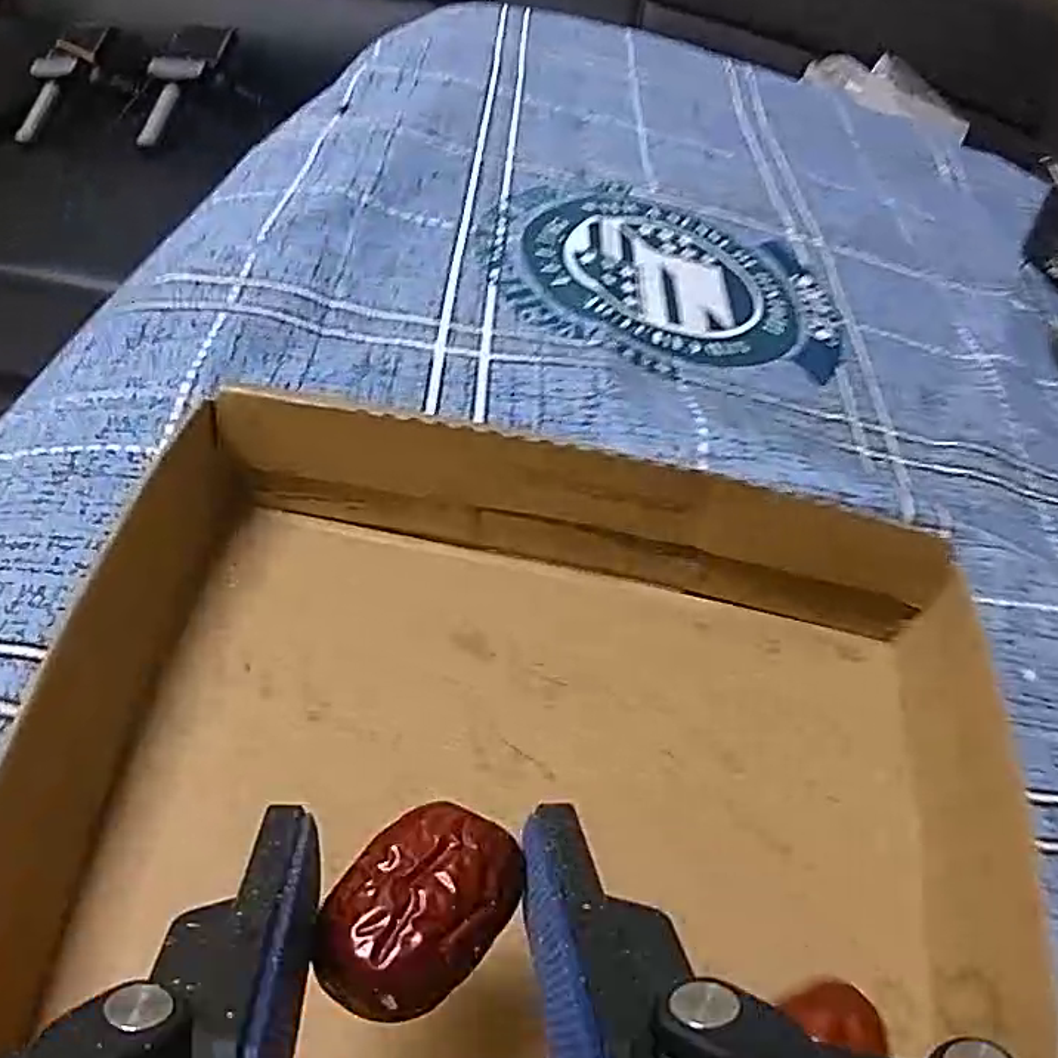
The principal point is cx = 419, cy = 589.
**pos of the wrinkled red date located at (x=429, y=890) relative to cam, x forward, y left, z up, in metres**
(0.108, -0.001, -0.036)

